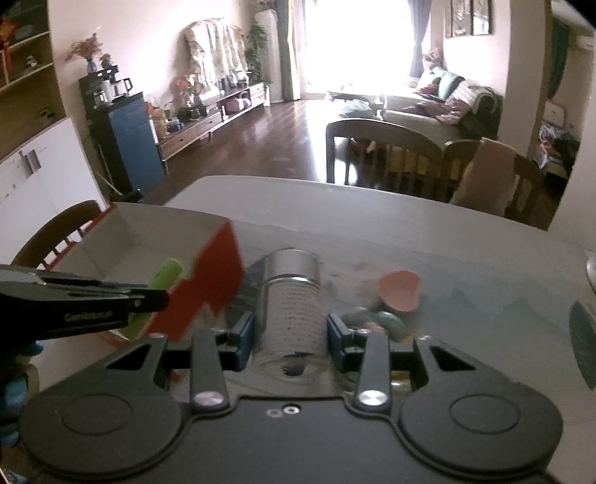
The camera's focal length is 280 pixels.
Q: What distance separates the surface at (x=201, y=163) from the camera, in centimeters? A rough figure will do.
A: 263 cm
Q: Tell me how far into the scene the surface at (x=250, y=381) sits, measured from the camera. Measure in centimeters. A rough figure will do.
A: 31 cm
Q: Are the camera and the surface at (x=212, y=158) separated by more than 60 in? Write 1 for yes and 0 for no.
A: 1
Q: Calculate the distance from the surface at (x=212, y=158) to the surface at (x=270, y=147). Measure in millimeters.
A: 621 mm
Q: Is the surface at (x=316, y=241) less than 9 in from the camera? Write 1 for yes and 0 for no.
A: 0
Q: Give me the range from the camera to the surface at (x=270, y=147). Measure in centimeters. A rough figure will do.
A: 279 cm
